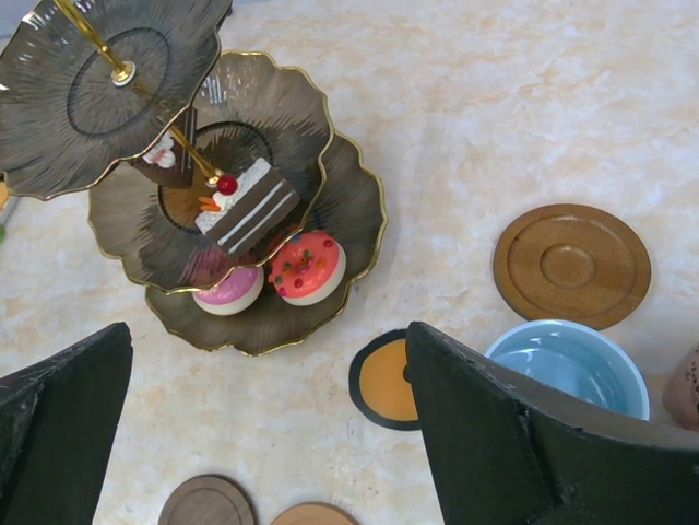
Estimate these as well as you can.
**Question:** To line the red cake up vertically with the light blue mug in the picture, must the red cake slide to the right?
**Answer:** Yes

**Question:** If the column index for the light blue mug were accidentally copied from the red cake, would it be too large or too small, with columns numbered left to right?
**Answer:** Too small

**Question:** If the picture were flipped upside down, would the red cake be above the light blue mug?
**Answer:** No

